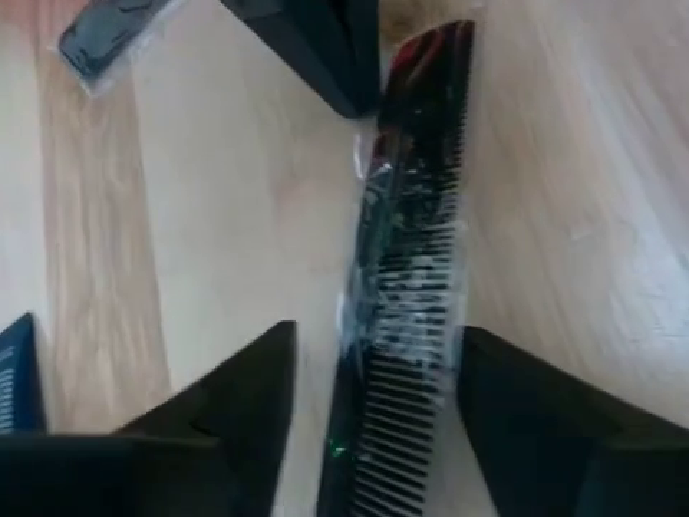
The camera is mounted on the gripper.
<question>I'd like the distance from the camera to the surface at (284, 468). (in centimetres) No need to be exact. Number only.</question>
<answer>12</answer>
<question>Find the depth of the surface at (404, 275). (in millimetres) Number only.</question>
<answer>115</answer>
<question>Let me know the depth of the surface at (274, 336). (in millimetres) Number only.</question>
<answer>94</answer>
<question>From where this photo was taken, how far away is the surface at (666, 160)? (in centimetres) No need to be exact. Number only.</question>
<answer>10</answer>
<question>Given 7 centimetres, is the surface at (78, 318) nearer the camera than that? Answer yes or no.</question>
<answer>no</answer>
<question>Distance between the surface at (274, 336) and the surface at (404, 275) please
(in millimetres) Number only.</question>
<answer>37</answer>
